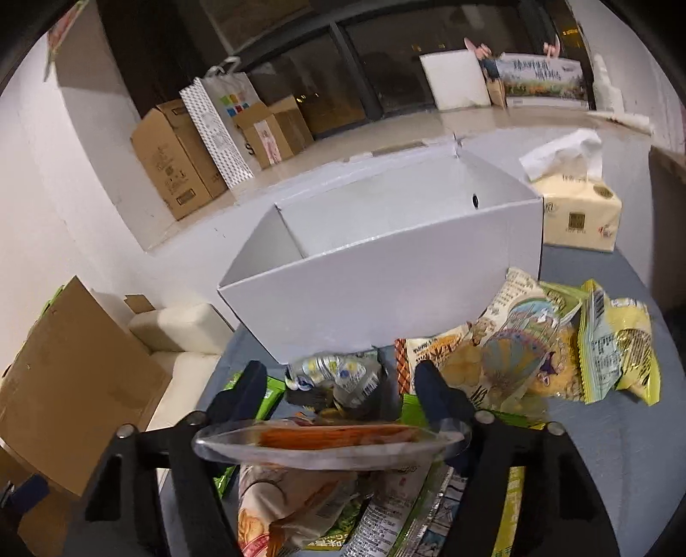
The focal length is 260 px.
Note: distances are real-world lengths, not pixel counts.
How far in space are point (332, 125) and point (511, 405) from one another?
39.05 inches

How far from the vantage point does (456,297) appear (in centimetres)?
20.8

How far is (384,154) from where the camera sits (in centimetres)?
37.4

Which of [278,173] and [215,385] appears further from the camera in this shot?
[278,173]

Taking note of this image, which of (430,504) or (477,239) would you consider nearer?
(430,504)

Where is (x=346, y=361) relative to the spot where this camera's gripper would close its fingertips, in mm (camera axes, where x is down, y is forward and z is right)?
(13, 69, 5)

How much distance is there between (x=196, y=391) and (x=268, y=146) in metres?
0.778

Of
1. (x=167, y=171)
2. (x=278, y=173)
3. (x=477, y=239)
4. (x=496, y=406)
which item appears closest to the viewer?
(x=496, y=406)

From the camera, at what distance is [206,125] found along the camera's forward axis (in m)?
0.605

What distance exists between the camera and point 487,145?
0.315 meters

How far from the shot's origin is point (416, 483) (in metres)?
0.112

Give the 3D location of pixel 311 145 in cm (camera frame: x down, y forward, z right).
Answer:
(-51.7, 79.1, -9.0)

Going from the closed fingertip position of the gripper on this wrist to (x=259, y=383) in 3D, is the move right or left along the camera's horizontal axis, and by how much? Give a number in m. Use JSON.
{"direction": "left", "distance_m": 0.034}

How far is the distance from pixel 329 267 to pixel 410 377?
11.3cm

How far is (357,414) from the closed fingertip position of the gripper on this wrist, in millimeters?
70

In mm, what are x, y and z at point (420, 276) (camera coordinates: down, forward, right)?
(-15, 196, 63)

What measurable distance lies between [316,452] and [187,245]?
0.707m

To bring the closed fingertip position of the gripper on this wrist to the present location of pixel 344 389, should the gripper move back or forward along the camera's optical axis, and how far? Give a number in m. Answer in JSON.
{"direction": "forward", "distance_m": 0.054}

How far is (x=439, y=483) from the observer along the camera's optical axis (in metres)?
0.105

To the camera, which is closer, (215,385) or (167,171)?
(215,385)

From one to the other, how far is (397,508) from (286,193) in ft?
1.597

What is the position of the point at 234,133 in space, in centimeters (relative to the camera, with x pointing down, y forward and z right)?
(-49.5, 64.4, -31.2)

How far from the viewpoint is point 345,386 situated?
18.4cm

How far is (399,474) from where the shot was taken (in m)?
0.121

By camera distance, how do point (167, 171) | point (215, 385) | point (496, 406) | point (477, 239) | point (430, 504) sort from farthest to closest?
point (167, 171) > point (215, 385) > point (477, 239) > point (496, 406) > point (430, 504)

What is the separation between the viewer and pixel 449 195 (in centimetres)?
33.5

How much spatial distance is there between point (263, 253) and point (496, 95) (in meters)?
0.682
